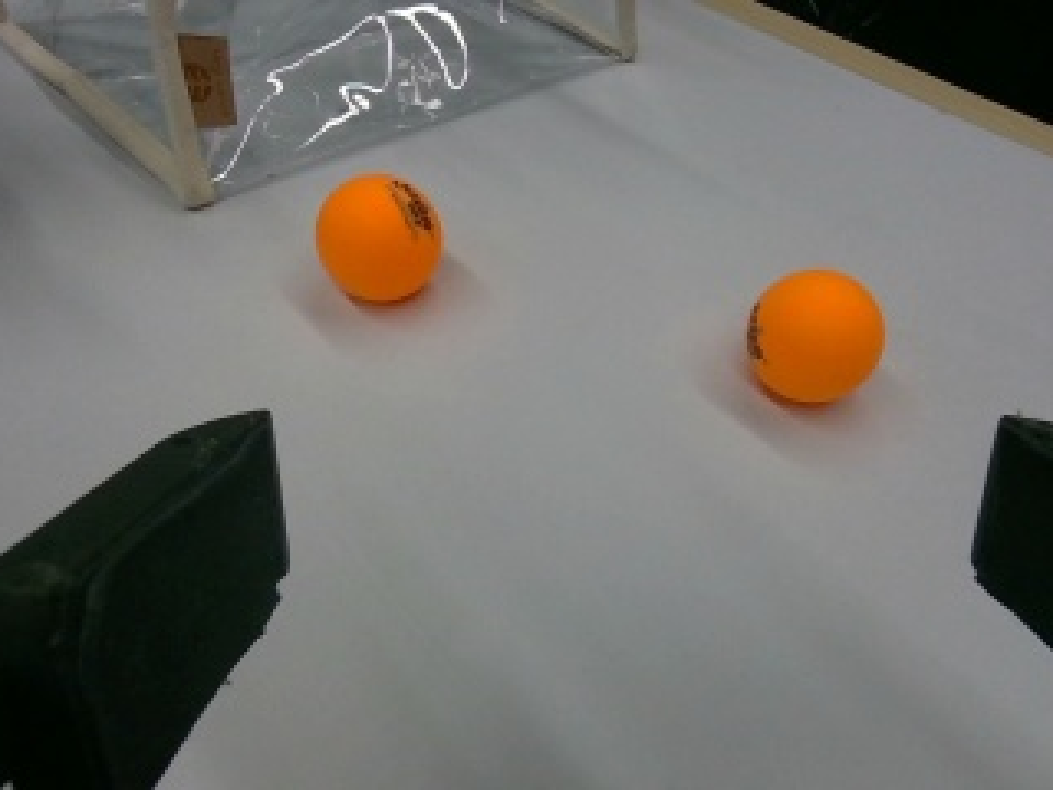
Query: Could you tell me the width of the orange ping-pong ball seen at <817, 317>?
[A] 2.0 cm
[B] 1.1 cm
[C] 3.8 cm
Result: [C] 3.8 cm
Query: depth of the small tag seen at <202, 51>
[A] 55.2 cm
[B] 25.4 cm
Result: [B] 25.4 cm
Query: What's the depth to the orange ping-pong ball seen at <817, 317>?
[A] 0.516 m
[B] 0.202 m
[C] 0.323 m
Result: [B] 0.202 m
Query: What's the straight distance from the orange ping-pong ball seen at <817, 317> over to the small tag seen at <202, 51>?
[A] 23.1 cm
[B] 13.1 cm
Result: [A] 23.1 cm
